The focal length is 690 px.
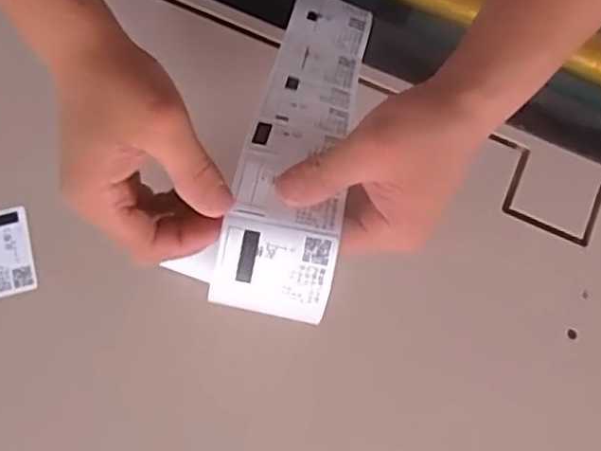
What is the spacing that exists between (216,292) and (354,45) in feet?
0.797

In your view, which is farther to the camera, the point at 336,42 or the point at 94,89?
the point at 336,42

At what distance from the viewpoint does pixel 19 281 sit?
0.486m

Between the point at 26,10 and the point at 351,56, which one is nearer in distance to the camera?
the point at 26,10

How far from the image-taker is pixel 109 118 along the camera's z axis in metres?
0.327

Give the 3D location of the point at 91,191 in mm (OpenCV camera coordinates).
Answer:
(-102, -17, 333)

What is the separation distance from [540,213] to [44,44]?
36.2 centimetres

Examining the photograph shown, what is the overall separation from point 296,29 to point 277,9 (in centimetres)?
12.9

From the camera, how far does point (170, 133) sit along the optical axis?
0.333m

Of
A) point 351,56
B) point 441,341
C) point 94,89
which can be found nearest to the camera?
point 94,89

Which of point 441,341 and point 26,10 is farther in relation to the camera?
point 441,341

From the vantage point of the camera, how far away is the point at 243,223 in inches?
14.11

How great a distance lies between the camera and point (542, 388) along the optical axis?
0.779 metres

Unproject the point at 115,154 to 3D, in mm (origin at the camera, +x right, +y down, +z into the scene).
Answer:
(-90, -35, 333)

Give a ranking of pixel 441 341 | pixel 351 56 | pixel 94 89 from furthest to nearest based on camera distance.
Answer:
pixel 441 341, pixel 351 56, pixel 94 89

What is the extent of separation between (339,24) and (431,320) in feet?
1.460

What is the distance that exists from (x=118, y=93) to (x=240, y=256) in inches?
4.05

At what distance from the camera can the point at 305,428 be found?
2.657 feet

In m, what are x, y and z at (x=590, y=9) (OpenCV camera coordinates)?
(0.155, -0.116, 0.361)

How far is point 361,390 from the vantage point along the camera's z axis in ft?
2.743

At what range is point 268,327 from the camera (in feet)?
2.786

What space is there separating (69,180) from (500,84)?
0.737 feet

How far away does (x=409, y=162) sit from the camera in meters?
0.344
